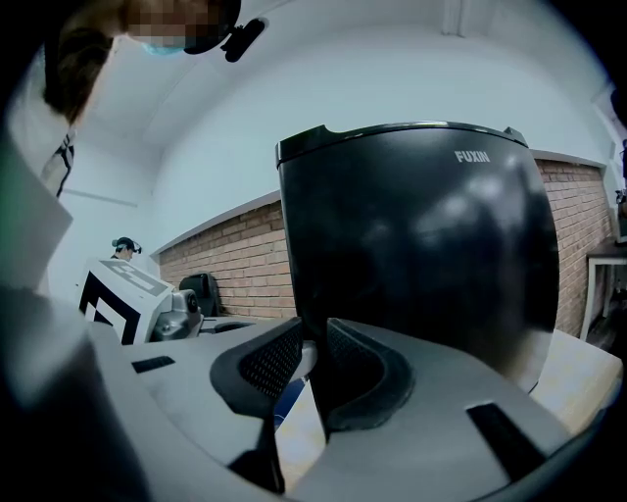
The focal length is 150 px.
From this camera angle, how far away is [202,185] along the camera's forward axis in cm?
87.8

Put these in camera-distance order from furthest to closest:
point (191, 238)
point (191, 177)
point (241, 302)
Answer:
1. point (191, 238)
2. point (191, 177)
3. point (241, 302)

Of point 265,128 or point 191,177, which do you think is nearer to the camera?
point 265,128

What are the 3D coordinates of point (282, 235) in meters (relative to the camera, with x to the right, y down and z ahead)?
(-0.168, -0.054, 0.762)

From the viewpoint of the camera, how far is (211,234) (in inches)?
39.00

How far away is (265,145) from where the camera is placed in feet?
2.24

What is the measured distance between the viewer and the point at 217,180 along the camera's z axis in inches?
31.94

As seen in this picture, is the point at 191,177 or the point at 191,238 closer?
the point at 191,177

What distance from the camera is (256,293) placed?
80.1cm

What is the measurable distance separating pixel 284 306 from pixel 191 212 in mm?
970

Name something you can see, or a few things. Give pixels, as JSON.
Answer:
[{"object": "door", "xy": [420, 256]}]

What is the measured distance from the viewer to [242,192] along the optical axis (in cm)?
71.6

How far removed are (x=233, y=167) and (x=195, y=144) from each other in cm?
86.2

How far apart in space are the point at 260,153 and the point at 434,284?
882mm

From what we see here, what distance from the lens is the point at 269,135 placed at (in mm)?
679

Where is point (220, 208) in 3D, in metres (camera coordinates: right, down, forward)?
(-0.552, -0.222, 0.775)

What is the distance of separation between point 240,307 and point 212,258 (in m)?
0.43

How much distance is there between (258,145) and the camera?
0.70 metres
